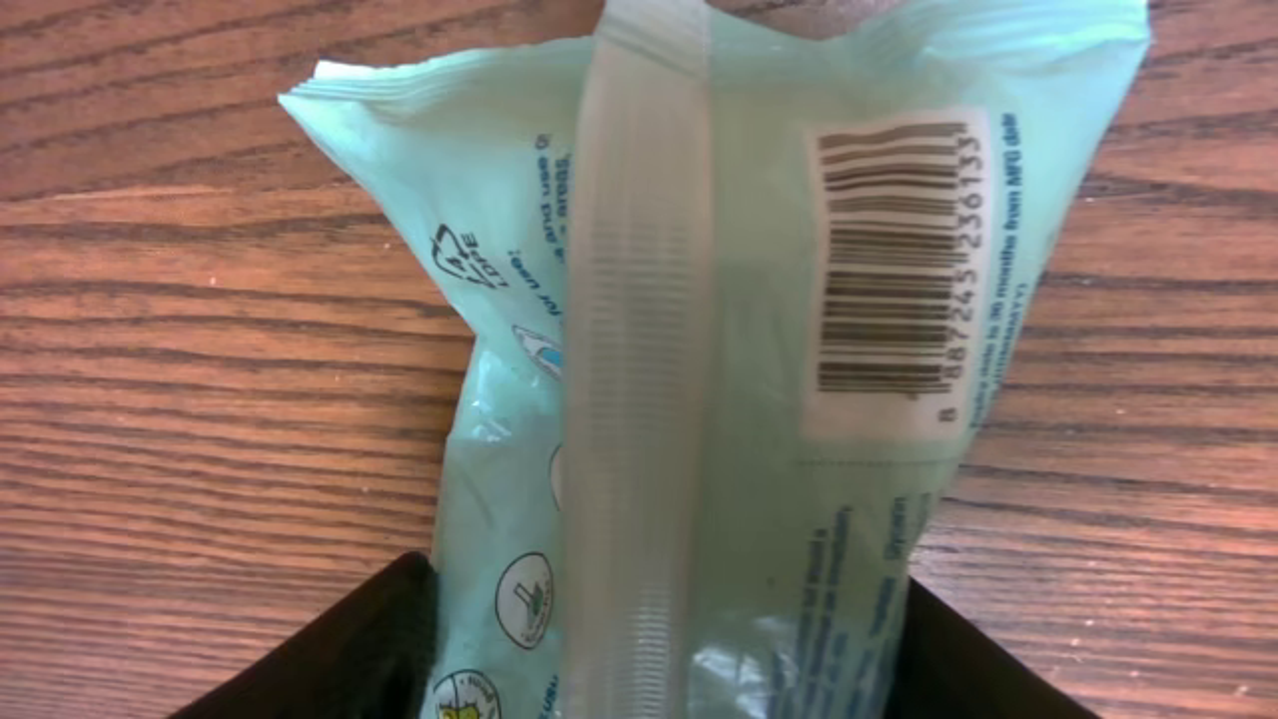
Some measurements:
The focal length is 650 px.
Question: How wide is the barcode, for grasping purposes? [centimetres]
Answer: 1.6 centimeters

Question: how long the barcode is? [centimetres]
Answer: 2.9 centimeters

